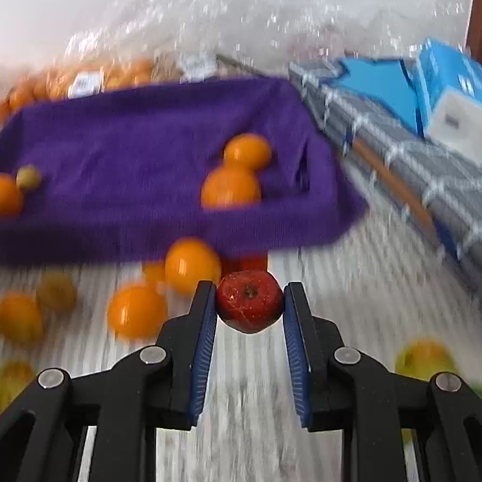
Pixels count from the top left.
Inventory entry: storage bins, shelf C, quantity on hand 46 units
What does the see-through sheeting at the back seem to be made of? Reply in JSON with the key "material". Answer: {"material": "plastic"}
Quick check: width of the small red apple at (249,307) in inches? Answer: 0.9 in
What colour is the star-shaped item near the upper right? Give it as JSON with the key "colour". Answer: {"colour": "blue"}
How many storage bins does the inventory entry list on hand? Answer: 46 units
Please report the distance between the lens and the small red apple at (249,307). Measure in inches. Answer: 4.2 in
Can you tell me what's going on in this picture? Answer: A black gripper holds a small red fruit above a pale surface, with orange fruits scattered around and inside a purple tray-like container.
